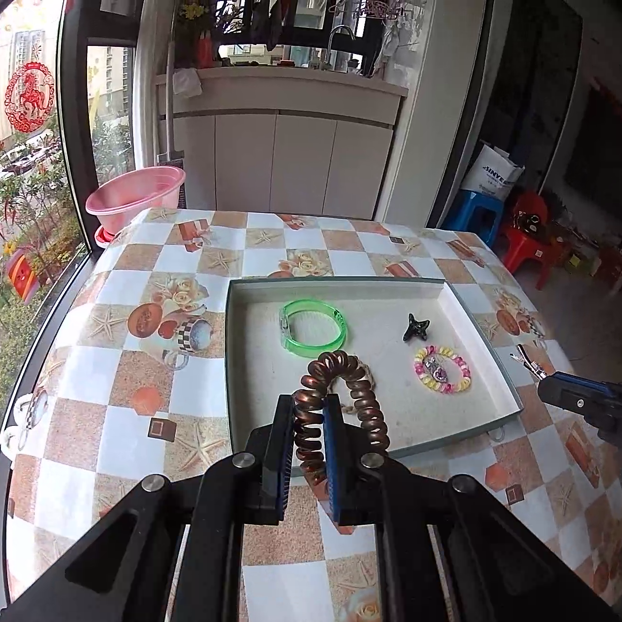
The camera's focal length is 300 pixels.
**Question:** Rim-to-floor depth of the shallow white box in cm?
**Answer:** 2.7 cm

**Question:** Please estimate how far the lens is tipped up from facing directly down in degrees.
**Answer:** 46 degrees

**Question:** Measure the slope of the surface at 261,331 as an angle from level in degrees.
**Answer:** 1 degree

